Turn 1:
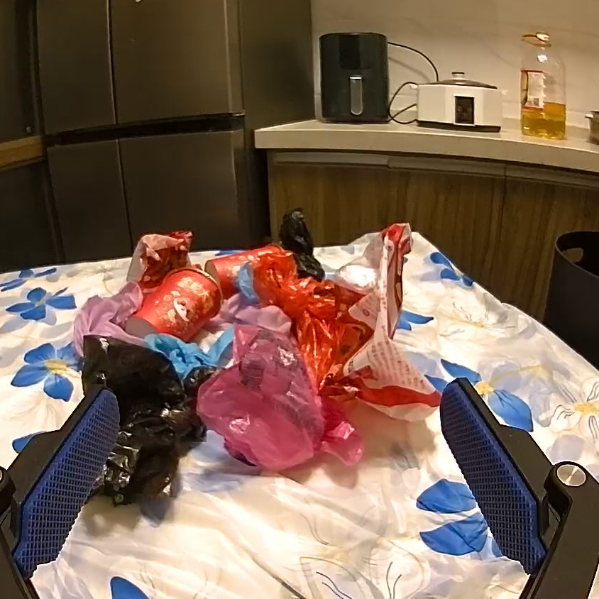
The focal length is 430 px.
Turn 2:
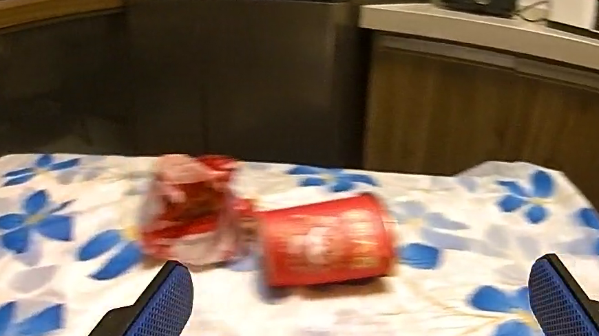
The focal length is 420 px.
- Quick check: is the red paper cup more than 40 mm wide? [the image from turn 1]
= yes
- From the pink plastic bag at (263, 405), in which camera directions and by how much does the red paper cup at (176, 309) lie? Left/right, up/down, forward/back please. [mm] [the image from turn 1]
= left by 83 / up by 48 / forward by 128
